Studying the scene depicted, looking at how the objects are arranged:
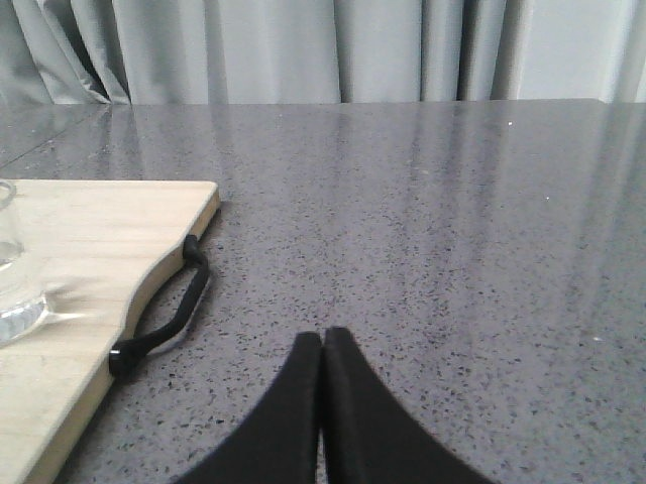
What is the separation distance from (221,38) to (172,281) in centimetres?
49.6

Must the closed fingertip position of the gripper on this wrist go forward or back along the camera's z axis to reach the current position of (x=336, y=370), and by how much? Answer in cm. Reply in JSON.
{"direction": "back", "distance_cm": 2.4}

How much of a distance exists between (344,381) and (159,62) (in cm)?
68.5

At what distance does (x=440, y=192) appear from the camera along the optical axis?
1.325 ft

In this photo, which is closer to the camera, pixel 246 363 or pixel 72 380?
pixel 72 380

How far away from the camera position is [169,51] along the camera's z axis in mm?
681

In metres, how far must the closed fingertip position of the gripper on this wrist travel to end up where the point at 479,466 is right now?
0.097

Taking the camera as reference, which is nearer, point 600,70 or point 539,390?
point 539,390

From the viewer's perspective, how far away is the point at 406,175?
1.436 ft

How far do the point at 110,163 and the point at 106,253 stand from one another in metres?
0.222

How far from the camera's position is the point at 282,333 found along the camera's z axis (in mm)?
244

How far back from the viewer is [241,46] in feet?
2.232

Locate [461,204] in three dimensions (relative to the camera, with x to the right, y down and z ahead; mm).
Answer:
(104, -21, 381)

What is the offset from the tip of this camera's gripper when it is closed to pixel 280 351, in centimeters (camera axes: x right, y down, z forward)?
(-2.3, 2.5, 11.5)

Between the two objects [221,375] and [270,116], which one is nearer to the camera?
[221,375]

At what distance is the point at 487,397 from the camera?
0.677 feet

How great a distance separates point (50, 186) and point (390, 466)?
378mm

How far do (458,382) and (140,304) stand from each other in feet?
0.518

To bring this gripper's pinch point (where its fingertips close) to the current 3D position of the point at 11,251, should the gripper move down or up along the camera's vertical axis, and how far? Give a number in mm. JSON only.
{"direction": "up", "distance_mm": 23}

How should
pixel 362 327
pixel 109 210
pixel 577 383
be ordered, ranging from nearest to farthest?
pixel 577 383 < pixel 362 327 < pixel 109 210

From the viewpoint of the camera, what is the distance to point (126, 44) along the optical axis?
0.653 meters

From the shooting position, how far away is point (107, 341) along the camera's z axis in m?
0.211

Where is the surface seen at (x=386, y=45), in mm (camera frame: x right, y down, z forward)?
(80, -251, 670)

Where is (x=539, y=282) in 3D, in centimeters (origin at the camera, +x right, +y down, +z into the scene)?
(12.1, 2.9, 28.3)

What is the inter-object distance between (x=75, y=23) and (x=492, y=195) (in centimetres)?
57.2

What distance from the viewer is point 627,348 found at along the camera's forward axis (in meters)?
0.233

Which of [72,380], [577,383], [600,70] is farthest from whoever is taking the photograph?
[600,70]
